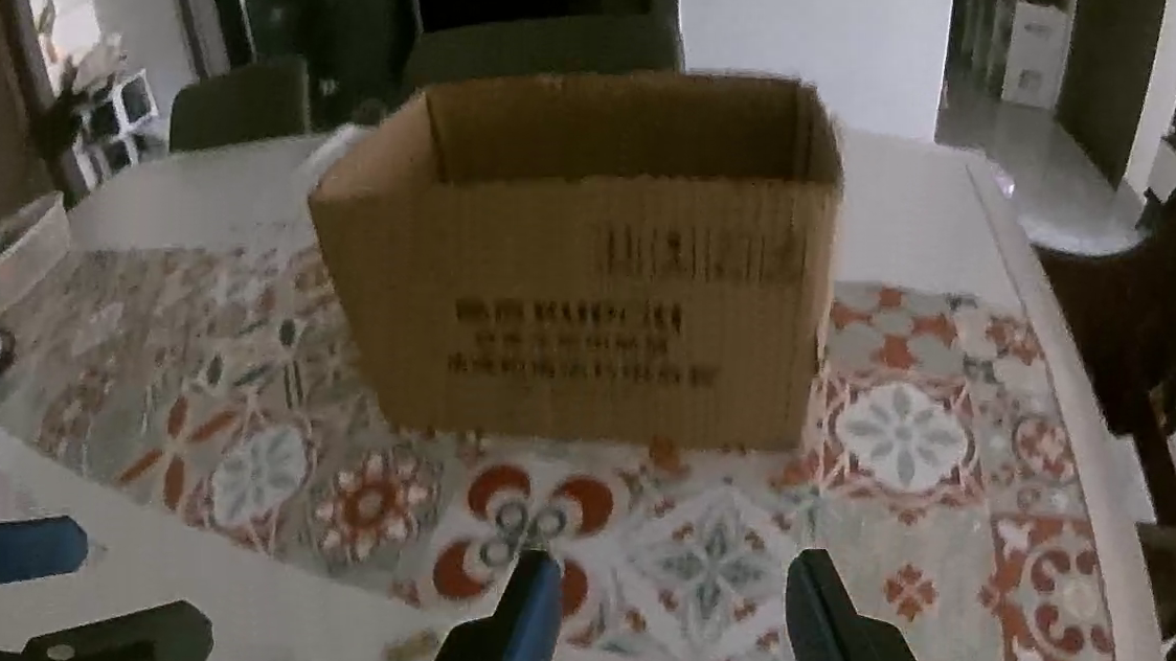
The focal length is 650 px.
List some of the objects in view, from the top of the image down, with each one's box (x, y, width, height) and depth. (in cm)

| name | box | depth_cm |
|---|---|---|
| dark wooden chair | [168, 56, 144, 97] | 75.1 |
| brown cardboard box | [310, 74, 532, 375] | 24.7 |

